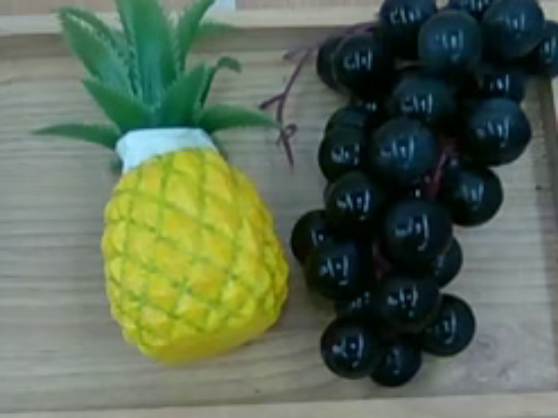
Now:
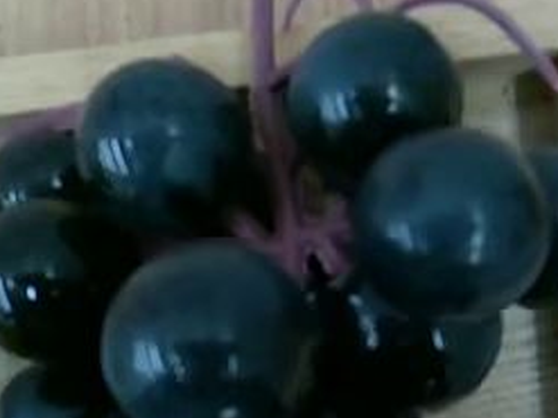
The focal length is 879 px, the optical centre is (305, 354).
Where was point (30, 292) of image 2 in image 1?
[363, 61]
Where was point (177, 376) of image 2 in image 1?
[437, 33]
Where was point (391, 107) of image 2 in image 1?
[488, 1]
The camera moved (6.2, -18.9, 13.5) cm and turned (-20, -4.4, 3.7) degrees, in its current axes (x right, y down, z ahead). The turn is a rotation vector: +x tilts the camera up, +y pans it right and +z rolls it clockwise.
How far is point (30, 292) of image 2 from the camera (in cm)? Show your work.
In image 1: (363, 61)
Lens distortion: small
Corrected for the turn = (363, 61) rotated by (20, 4.4, -3.7) degrees = (417, -355)
Parallax in y = -355 - 292 = -647 px
Pixels from centre = -355 - 354 = -709 px
Depth = (focal length * move down - pixels from centre * move ahead) / parallax = (879 * (-18.9) - (-709) * 13.5) / (-647) = (-16613.1 - (-9571.5)) / (-647) = -7041.6 / (-647) = 10.9 cm
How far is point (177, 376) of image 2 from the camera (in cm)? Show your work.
In image 1: (437, 33)
Lens distortion: small
Corrected for the turn = (437, 33) rotated by (20, 4.4, -3.7) degrees = (509, -408)
Parallax in y = -408 - 376 = -784 px
Pixels from centre = -408 - 354 = -762 px
Depth = (focal length * move down - pixels from centre * move ahead) / parallax = (879 * (-18.9) - (-762) * 13.5) / (-784) = (-16613.1 - (-10287)) / (-784) = -6326.1 / (-784) = 8.1 cm
